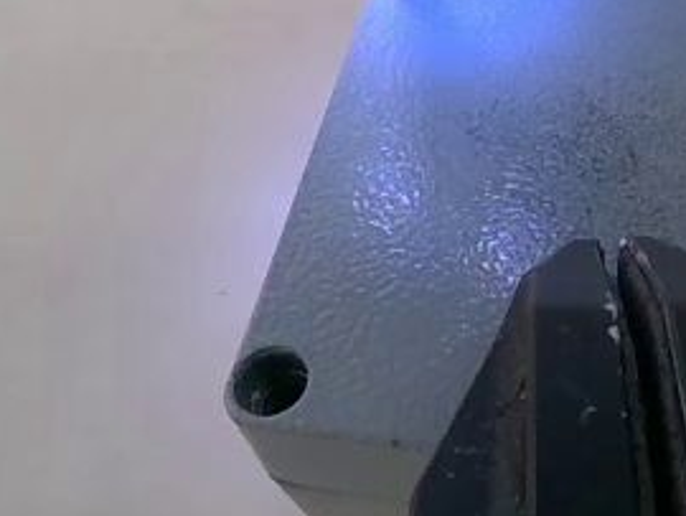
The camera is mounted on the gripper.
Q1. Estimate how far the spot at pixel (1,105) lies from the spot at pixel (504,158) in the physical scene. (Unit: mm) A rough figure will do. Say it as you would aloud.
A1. One hundred thirty-two millimetres.

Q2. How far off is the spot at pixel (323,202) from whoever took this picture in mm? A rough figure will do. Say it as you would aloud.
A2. One hundred fifteen millimetres.

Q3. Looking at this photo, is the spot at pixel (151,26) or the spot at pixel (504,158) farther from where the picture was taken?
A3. The spot at pixel (151,26).

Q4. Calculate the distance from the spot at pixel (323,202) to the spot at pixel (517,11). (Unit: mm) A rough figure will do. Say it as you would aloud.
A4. Thirty-seven millimetres.

